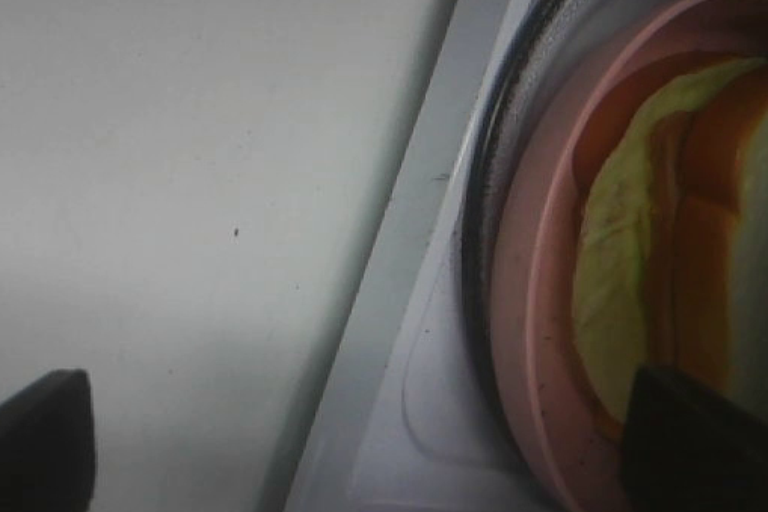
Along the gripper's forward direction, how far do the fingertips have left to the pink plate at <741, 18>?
Approx. 0.191 metres.
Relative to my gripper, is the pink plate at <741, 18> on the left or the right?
Right.
